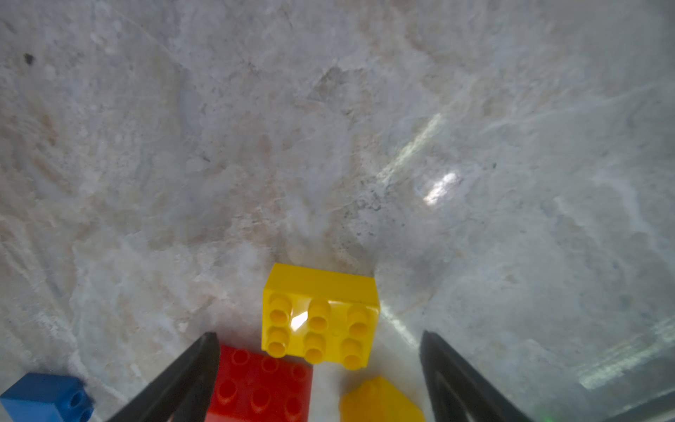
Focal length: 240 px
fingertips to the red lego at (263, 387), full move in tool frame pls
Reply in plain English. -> 3 cm left, 4 cm down and 1 cm forward from the fingertips.
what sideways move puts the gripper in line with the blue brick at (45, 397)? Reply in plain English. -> My estimate is 17 cm left.
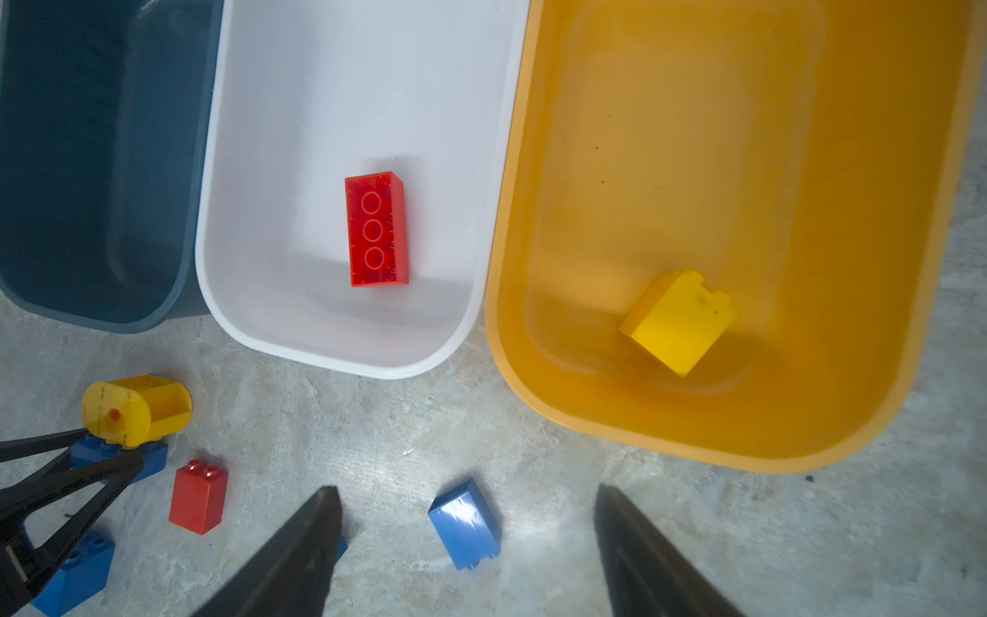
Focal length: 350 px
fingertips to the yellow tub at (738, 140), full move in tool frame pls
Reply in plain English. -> 15 cm right, 8 cm up and 15 cm forward from the fingertips.
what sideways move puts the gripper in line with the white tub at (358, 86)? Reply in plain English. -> My estimate is 7 cm left.
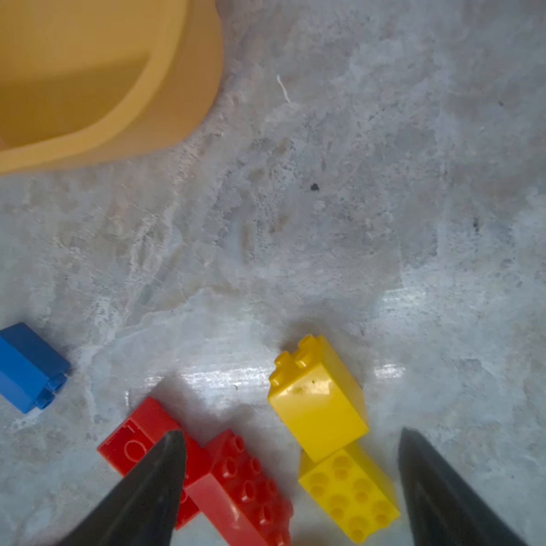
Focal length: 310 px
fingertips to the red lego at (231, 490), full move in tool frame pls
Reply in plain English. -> 3 cm left, 8 cm down and 3 cm forward from the fingertips.
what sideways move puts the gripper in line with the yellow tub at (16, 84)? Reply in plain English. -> My estimate is 14 cm left.
